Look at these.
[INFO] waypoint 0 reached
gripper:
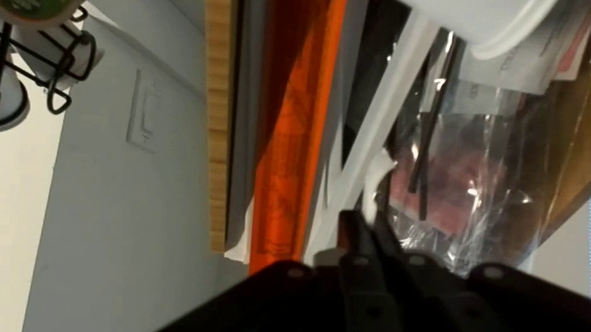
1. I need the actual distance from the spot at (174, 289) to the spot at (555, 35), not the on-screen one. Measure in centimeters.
Taking depth into account, the spot at (174, 289) and the spot at (555, 35) are 71.3 centimeters apart.
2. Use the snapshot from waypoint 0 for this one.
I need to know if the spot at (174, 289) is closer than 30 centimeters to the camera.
No.
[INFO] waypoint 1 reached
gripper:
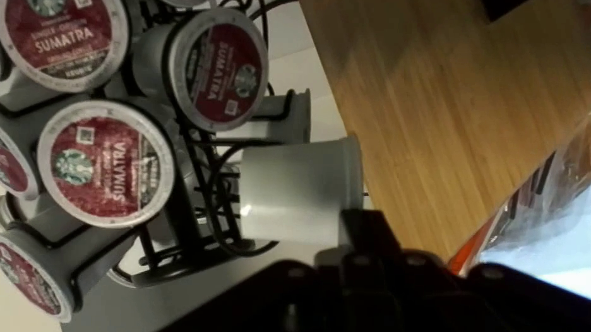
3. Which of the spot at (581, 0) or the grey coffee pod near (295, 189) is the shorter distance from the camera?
Of the spot at (581, 0) and the grey coffee pod near (295, 189), the camera is closer to the grey coffee pod near (295, 189).
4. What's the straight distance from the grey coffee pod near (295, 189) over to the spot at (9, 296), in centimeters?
The distance of the grey coffee pod near (295, 189) from the spot at (9, 296) is about 45.8 centimeters.
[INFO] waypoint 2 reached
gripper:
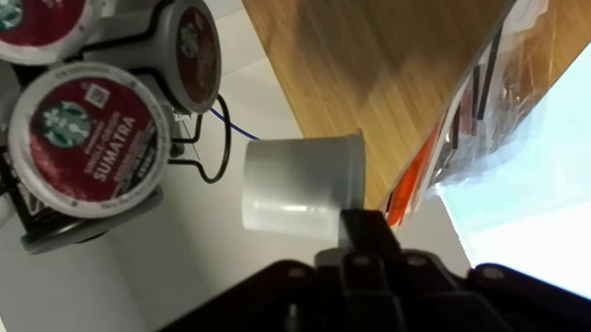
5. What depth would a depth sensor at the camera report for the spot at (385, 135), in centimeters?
The camera sees the spot at (385, 135) at a depth of 27.8 centimeters.
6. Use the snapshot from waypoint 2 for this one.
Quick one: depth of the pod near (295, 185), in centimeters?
The distance from the camera to the pod near (295, 185) comes out to 17.8 centimeters.
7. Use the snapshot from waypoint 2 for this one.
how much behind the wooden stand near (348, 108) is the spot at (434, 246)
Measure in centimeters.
Compared with the wooden stand near (348, 108), the spot at (434, 246) is farther from the lens by 67.3 centimeters.
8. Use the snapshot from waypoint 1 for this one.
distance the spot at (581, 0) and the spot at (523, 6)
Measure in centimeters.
Measured in 3D, the distance from the spot at (581, 0) to the spot at (523, 6) is 2.4 centimeters.
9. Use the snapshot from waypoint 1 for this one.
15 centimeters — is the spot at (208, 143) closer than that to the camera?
No.
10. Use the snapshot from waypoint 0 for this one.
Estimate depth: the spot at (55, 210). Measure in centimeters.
The scene depth at the spot at (55, 210) is 54.9 centimeters.
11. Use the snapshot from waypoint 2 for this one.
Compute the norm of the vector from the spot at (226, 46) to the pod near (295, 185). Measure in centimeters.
The segment joining the spot at (226, 46) and the pod near (295, 185) has a length of 79.0 centimeters.
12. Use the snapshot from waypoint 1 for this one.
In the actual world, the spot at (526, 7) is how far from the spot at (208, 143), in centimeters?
The distance from the spot at (526, 7) to the spot at (208, 143) is 16.6 centimeters.
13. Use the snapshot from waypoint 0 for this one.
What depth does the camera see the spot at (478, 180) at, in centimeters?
Relative to the camera, the spot at (478, 180) sits at a depth of 22.7 centimeters.
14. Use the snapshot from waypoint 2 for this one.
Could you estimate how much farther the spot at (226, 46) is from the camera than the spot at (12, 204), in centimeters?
The distance from the camera to the spot at (226, 46) exceeds that to the spot at (12, 204) by 73.3 centimeters.
